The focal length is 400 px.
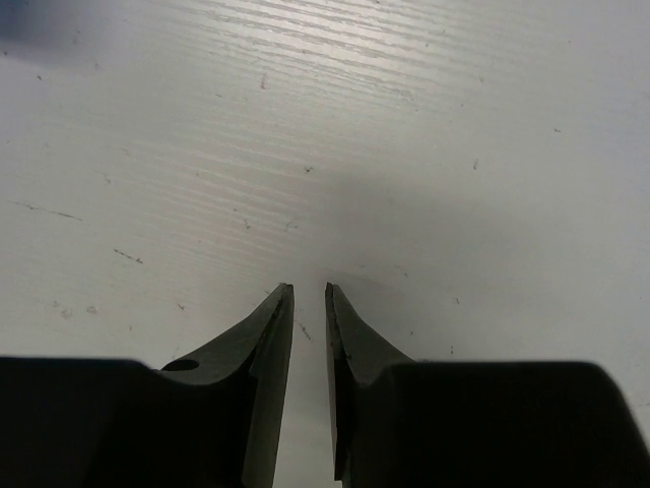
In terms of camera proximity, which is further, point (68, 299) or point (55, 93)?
point (68, 299)

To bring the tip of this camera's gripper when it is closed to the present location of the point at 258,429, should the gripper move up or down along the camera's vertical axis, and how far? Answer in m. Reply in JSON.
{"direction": "down", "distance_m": 0.017}

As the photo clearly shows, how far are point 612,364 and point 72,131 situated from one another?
288 mm

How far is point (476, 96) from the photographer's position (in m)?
0.167

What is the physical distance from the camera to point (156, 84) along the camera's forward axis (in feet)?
0.572

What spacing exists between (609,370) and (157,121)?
9.96 inches

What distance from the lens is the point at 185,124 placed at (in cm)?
17.9

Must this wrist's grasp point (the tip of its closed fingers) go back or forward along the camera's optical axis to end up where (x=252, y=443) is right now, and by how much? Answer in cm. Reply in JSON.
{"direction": "back", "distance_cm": 8.1}

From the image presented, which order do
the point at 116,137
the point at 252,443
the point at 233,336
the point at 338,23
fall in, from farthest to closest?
the point at 116,137, the point at 338,23, the point at 233,336, the point at 252,443

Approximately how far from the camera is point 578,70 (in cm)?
16.1

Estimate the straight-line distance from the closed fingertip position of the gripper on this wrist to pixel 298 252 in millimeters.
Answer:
48

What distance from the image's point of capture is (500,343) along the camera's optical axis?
0.201 metres

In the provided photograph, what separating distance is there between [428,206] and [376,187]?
2.5cm

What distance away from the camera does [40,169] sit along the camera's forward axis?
0.190m

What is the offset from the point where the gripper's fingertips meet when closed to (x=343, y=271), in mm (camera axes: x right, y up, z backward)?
(15, 6, -46)

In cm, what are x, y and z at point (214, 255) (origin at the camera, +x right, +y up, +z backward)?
(-5.5, -0.3, -19.7)

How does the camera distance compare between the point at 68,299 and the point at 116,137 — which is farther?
the point at 68,299

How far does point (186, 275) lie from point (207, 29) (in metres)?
0.113

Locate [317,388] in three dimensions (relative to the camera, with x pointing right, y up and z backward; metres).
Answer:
(-0.004, -0.076, -0.217)

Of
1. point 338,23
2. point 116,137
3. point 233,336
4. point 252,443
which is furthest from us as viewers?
point 116,137

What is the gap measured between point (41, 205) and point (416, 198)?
184 mm

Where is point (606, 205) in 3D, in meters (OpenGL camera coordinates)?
(0.126, 0.020, -0.177)

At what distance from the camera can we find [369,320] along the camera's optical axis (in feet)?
0.664

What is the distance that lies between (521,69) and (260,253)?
0.459ft

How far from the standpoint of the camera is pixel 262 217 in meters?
0.190

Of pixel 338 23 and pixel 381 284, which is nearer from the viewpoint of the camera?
pixel 338 23

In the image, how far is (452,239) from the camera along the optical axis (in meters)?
0.186
